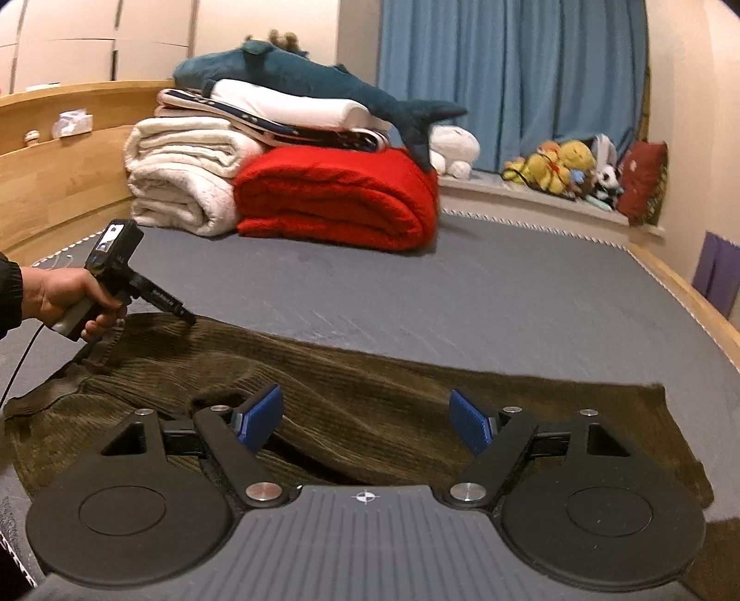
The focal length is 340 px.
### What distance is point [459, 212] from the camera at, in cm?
126.7 cm

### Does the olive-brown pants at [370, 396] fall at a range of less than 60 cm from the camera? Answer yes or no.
Yes

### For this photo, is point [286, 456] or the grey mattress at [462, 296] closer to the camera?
Point [286, 456]

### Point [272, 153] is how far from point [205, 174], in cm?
22.4 cm

